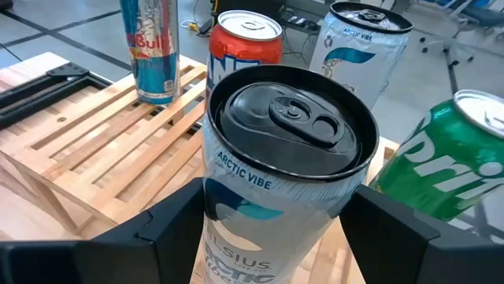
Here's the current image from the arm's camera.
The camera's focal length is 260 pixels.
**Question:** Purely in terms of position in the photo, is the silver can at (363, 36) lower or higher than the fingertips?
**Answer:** In the photo, the silver can at (363, 36) appears higher than the fingertips.

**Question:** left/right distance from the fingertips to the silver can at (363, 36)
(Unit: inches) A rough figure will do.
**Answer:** Just about 2 in right.

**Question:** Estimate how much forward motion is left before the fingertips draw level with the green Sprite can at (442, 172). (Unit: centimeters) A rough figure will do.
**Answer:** I'd say 6 cm.

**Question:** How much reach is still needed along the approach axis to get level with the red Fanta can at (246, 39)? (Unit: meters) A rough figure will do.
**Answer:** It's 0.11 m.

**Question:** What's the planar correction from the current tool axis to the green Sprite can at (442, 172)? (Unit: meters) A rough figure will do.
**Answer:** Move the gripper 0.12 m right and 0.02 m down.

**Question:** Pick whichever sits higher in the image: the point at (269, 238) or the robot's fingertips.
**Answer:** The robot's fingertips are higher in the image.

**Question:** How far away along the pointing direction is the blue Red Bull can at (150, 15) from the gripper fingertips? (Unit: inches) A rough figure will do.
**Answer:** 6 in along the approach axis.

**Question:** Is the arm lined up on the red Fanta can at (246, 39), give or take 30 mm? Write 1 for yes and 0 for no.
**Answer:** 0

